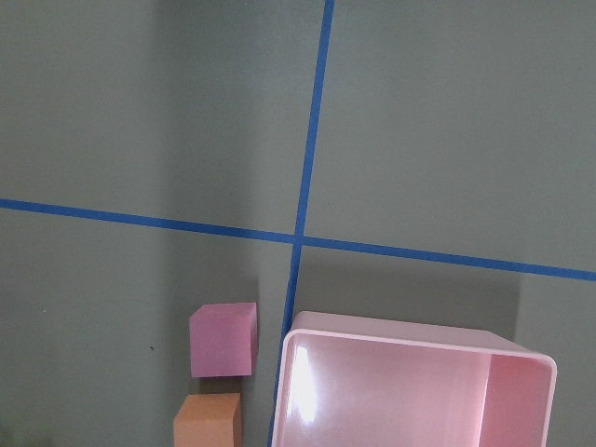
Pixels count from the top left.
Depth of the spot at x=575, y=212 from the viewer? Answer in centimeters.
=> Roughly 47.9 centimeters.
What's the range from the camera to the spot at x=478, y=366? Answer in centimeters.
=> Roughly 48.7 centimeters from the viewpoint.
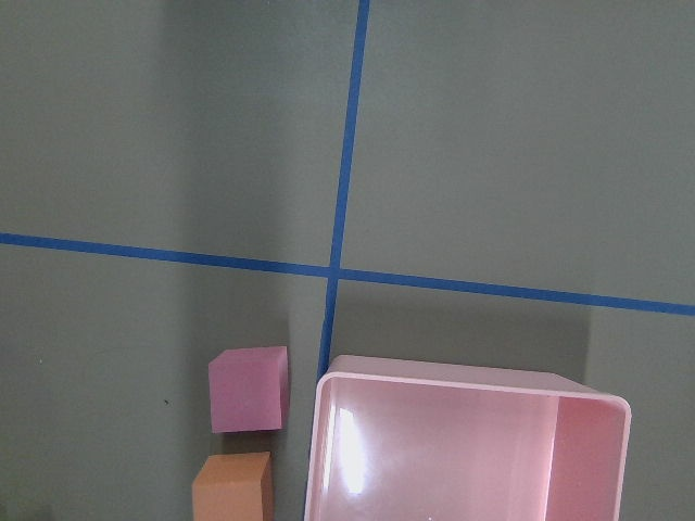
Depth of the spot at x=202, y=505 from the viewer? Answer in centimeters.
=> Roughly 42.4 centimeters.
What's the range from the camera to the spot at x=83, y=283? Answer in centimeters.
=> Roughly 48.2 centimeters from the viewpoint.
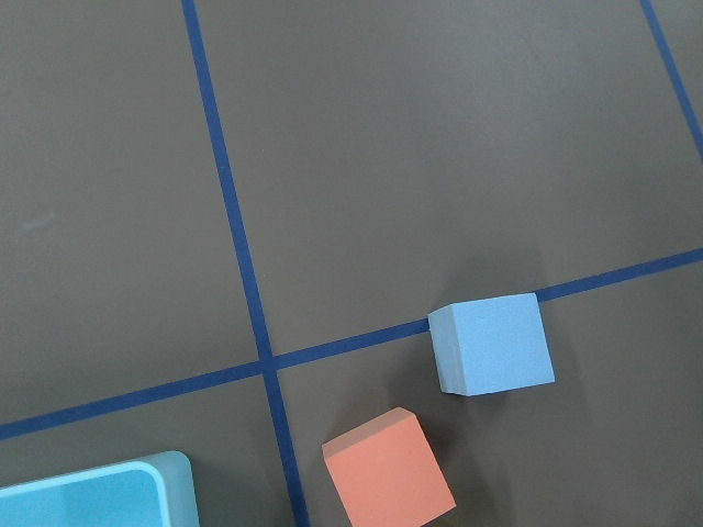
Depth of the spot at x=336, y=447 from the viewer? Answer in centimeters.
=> Roughly 33.1 centimeters.
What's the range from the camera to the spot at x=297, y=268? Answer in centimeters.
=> Roughly 38.7 centimeters from the viewpoint.
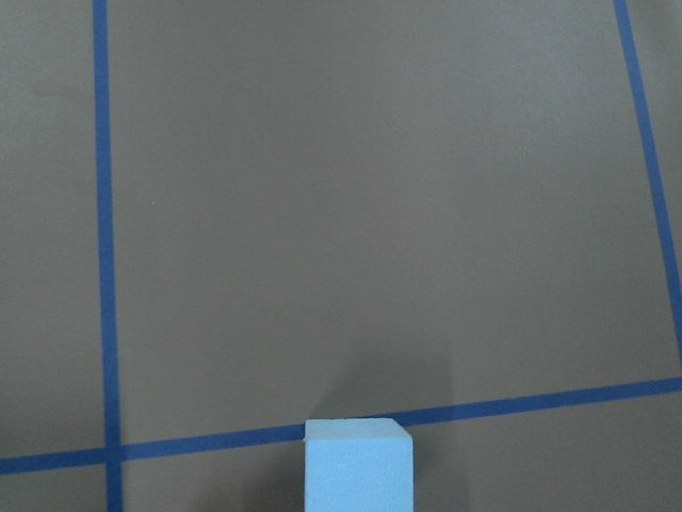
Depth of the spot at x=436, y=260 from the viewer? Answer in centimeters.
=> Roughly 35.1 centimeters.
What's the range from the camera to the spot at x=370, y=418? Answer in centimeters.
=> Roughly 33.1 centimeters from the viewpoint.
